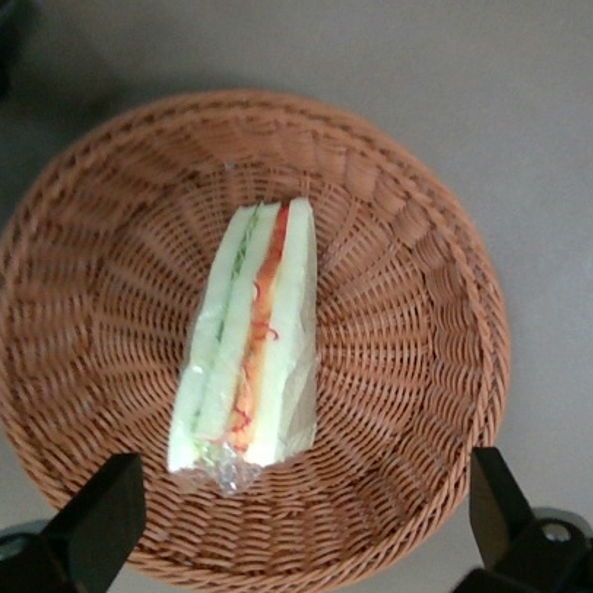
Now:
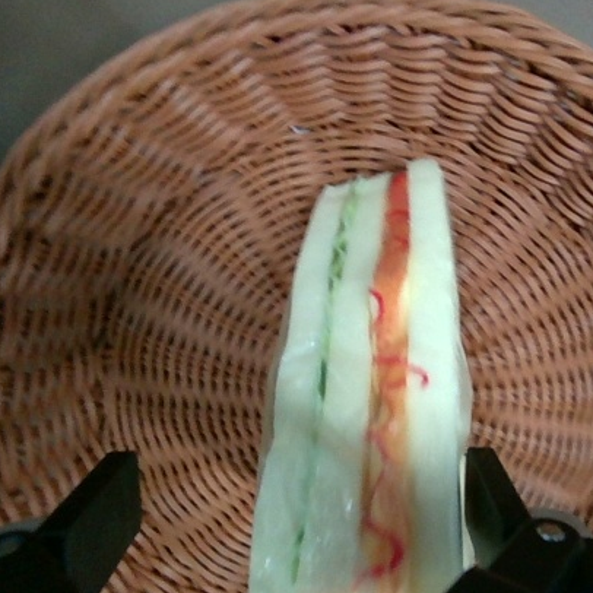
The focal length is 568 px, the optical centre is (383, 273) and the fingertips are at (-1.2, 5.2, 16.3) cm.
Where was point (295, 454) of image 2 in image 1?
[200, 372]
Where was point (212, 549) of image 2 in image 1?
[156, 431]
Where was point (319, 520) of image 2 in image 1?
[208, 405]
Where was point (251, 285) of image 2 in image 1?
[190, 264]
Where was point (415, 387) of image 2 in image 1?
[270, 340]
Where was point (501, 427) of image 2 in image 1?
[350, 376]
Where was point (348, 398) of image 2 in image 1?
[233, 343]
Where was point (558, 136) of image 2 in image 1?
[387, 193]
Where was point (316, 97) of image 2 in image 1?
[237, 148]
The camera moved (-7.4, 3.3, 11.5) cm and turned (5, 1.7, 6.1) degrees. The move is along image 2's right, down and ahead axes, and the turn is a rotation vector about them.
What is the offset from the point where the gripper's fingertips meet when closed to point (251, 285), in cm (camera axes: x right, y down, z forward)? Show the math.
Match in image 1: (190, 264)
Lens distortion: small
With the camera's turn undone = (190, 264) rotated by (-5, -1.7, -6.1) degrees = (173, 336)
Shift in x = 173 - 251 = -78 px
Pixels from centre = 173 - 383 = -210 px
Depth = (focal length × move right - pixels from centre × move ahead) / shift = (568 × (-7.4) - (-210) × 11.5) / (-78) = (-4203.2 - (-2415)) / (-78) = -1788.2 / (-78) = 22.9 cm
Right of the camera = (x - centre x) × depth / focal length = (251 - 383) × 22.9 / 568 = -5.3 cm
Down from the camera = (y - centre y) × depth / focal length = (285 - 273) × 22.9 / 568 = 0.5 cm
From the fingertips = (right, down, depth) - fingertips = (-5.3, 0.5, 22.9) - (-1.2, 5.2, 16.3) = (-4.1, -4.7, 6.6) cm
Between the fingers? no
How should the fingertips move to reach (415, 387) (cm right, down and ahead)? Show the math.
Match in image 1: (270, 340)
Lens distortion: small
With the camera's turn undone = (270, 340) rotated by (-5, -1.7, -6.1) degrees = (261, 404)
Shift in x = 261 - 415 = -154 px
Pixels from centre = 261 - 383 = -122 px
Depth = (focal length × move right - pixels from centre × move ahead) / shift = (568 × (-7.4) - (-122) × 11.5) / (-154) = (-4203.2 - (-1403)) / (-154) = -2800.2 / (-154) = 18.2 cm
Right of the camera = (x - centre x) × depth / focal length = (415 - 383) × 18.2 / 568 = 1.0 cm
Down from the camera = (y - centre y) × depth / focal length = (387 - 273) × 18.2 / 568 = 3.7 cm
From the fingertips = (right, down, depth) - fingertips = (1.0, 3.7, 18.2) - (-1.2, 5.2, 16.3) = (2.2, -1.5, 1.9) cm
Between the fingers? no
